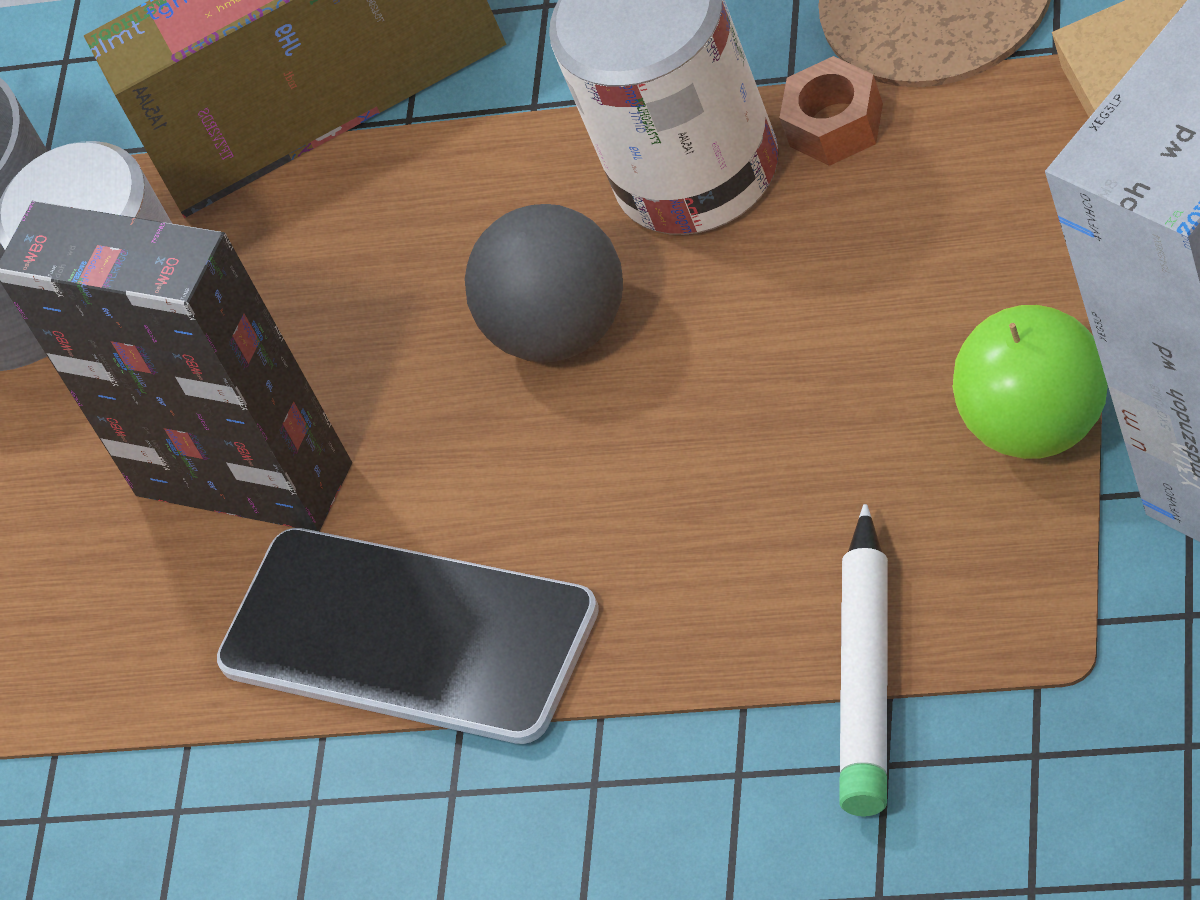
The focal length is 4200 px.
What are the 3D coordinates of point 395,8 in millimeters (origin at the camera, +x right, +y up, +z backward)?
(-90, 195, -1855)

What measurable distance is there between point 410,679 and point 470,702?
0.098 ft

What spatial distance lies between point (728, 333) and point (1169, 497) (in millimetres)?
225

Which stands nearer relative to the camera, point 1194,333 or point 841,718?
point 1194,333

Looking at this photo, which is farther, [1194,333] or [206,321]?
[206,321]

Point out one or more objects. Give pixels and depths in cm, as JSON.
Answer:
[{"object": "can", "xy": [668, 108], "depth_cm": 173.7}, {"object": "box", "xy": [175, 363], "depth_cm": 168.7}]

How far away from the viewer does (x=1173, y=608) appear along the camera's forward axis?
1638 mm

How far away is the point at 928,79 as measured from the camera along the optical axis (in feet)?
5.959

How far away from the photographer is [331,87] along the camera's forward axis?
1.872m

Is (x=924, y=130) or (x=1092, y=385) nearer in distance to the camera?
(x=1092, y=385)

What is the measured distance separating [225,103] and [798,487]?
32.8cm

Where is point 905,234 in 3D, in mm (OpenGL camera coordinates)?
(129, 91, -1776)

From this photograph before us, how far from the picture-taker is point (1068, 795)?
5.259 feet

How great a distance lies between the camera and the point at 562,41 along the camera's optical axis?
1.741m

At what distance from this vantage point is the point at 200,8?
1.837m

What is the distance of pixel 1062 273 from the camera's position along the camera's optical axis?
174.2 cm

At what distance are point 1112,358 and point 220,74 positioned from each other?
464mm

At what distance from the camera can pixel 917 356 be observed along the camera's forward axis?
1738mm
